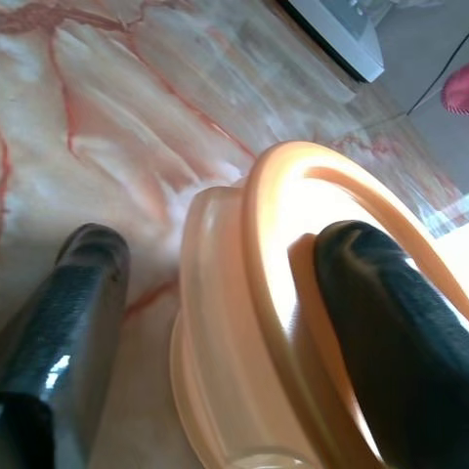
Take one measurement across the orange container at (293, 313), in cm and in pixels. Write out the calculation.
True span ~ 6.6 cm
Endpoints: (213, 189), (366, 426)
Apparent span = sqrt((366 - 213)**2 + (426 - 189)**2) = 282 px
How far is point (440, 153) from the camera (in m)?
0.817
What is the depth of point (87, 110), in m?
0.166
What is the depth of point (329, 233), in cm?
9.9
